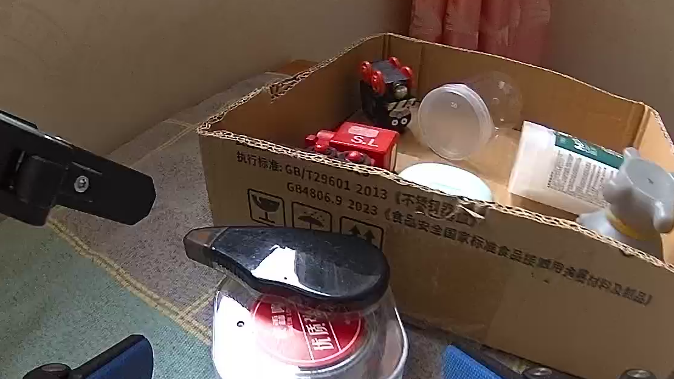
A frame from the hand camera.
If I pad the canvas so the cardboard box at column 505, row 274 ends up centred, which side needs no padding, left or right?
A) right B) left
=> B) left
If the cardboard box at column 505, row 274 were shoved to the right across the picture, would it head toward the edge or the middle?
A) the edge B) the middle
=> A) the edge
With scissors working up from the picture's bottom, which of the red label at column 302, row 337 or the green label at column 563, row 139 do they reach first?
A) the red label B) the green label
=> A) the red label
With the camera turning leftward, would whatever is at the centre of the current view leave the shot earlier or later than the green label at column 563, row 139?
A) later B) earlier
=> A) later
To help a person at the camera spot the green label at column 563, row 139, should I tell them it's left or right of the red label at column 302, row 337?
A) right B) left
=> A) right
